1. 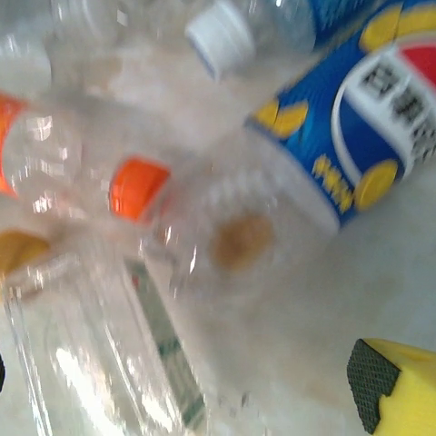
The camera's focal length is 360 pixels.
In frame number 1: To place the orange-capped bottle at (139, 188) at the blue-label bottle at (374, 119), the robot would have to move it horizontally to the right in the image.
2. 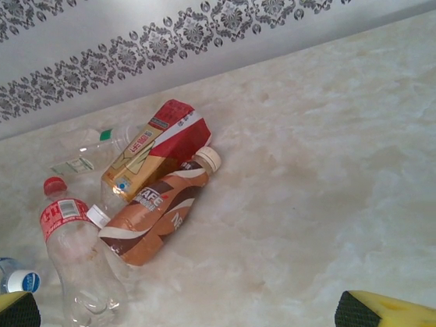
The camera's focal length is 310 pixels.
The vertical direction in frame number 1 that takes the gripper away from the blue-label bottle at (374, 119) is down.
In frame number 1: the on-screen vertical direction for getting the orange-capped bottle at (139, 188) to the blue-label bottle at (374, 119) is up
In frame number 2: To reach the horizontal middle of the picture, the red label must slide right.
